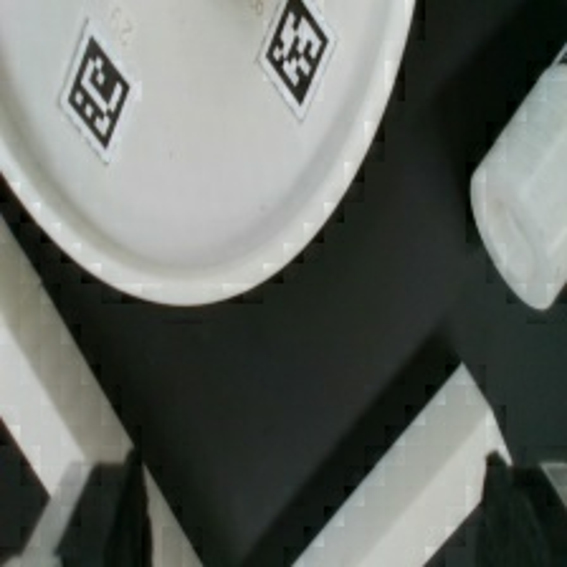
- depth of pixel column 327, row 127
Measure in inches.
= 7.2
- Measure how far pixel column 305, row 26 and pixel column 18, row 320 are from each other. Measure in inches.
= 5.7
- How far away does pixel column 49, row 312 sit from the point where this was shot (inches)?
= 7.4
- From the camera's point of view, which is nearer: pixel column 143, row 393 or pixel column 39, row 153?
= pixel column 39, row 153
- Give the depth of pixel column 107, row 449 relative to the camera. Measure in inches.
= 7.5
